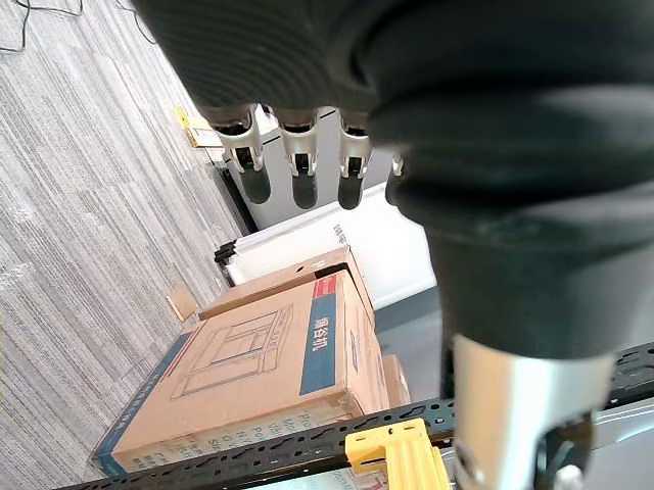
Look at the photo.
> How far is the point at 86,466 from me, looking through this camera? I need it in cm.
approximately 63.7 centimetres
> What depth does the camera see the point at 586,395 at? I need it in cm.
approximately 5.5 centimetres
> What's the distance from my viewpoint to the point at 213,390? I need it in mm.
approximately 684 millimetres
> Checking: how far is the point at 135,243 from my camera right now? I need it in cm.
approximately 97.4 centimetres
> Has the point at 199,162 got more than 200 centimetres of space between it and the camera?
no
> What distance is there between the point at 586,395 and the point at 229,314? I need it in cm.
approximately 102.4 centimetres
